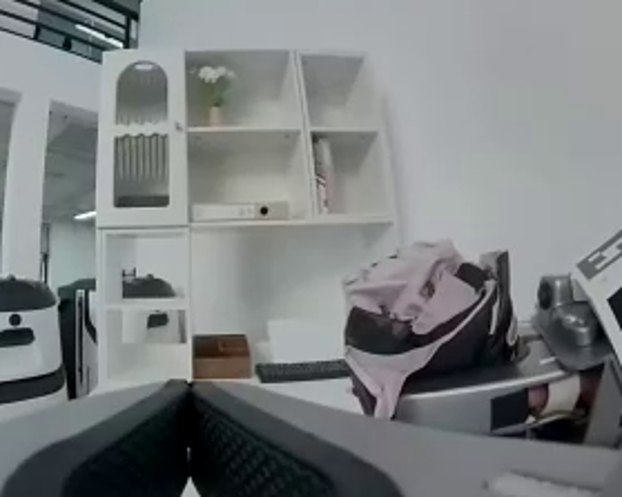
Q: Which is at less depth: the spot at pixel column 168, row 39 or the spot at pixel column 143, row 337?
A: The spot at pixel column 143, row 337 sits closer.
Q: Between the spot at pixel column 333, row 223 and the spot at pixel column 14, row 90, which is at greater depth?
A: The spot at pixel column 14, row 90 sits farther back.
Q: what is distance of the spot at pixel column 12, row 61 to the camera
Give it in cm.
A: I'd estimate 142 centimetres.
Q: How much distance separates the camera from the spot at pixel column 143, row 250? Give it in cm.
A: About 216 centimetres from the camera.
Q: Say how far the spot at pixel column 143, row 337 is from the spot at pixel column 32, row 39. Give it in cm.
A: Close to 232 centimetres.
